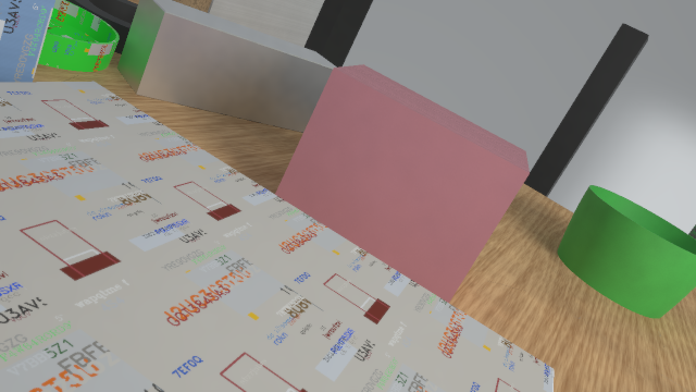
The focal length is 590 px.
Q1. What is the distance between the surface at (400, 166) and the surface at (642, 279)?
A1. ~0.29 metres

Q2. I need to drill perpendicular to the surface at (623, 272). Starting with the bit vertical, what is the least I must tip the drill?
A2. ~82 deg

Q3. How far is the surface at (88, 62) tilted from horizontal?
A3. ~86 deg

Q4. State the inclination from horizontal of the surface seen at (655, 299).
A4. ~80 deg

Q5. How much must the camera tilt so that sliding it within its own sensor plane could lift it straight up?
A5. ~19 deg

